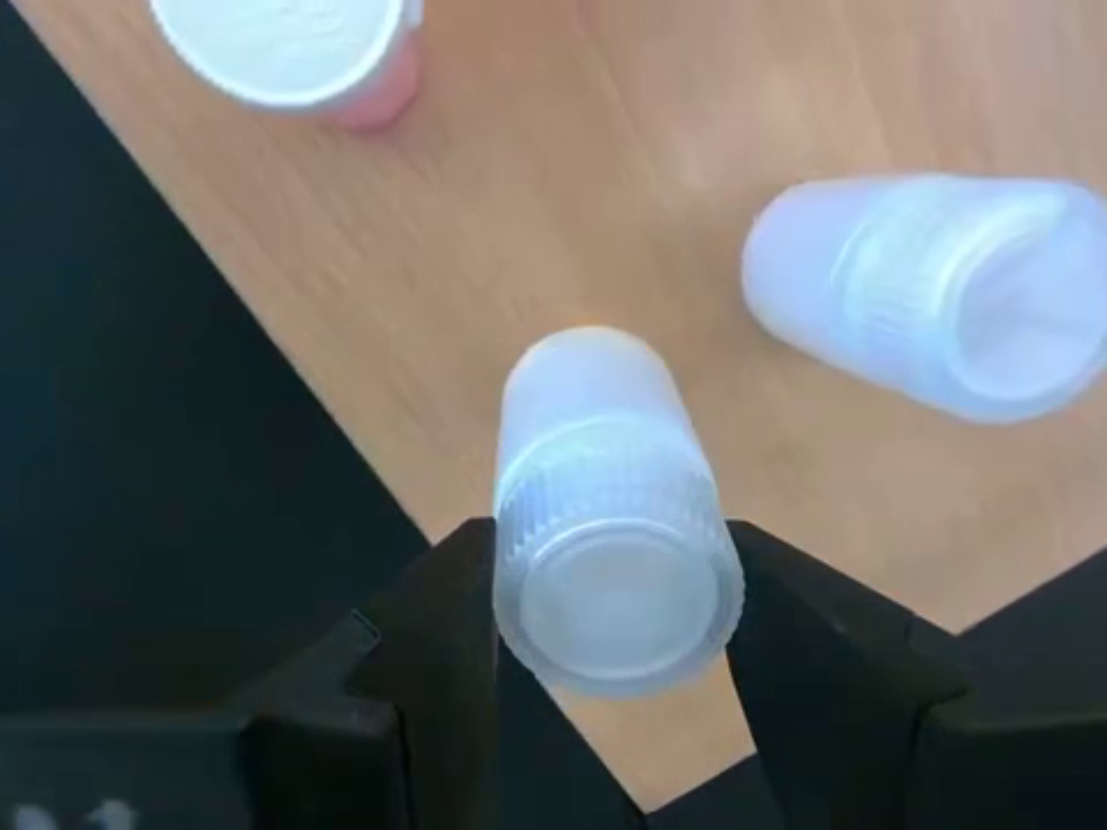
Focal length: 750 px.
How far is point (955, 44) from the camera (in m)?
0.147
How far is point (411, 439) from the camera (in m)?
0.162
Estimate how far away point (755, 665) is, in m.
0.089
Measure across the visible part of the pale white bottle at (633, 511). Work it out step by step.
True span ≈ 3.0 cm
Opposite edges: (494, 511), (720, 511)
Apparent span = 720 − 494 = 226 px
